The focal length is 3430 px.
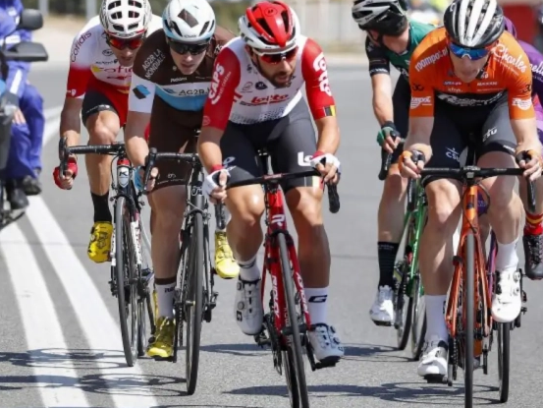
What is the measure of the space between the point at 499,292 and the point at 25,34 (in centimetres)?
1149

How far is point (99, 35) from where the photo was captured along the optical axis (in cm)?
1905

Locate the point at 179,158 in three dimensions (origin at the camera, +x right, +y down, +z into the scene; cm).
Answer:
(-46, -22, 1696)

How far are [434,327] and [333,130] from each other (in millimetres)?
1024

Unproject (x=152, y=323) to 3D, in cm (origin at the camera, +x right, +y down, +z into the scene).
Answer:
(-63, 64, 1824)

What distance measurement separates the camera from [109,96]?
19883 mm

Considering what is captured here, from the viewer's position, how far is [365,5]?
18854 mm

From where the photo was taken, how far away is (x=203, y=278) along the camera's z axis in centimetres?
1711

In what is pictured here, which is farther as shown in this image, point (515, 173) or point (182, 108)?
point (182, 108)

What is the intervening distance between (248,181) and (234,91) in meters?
0.65

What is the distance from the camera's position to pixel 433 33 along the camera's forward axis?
1621cm

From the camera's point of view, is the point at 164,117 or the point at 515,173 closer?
the point at 515,173

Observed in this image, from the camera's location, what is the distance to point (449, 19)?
15.4 m

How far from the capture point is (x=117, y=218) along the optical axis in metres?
17.8

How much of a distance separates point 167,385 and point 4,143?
829 centimetres

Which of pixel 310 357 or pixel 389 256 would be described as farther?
pixel 389 256

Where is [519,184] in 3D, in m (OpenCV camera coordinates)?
(1.27, -0.10, 17.54)

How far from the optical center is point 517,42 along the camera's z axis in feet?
53.2

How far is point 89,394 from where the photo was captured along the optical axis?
53.0 ft

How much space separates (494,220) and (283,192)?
3.28 feet

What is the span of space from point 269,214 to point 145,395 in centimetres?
132
